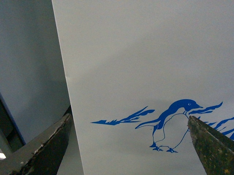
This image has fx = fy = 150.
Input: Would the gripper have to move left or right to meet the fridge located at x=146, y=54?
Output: right
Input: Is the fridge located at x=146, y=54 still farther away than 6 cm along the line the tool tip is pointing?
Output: Yes
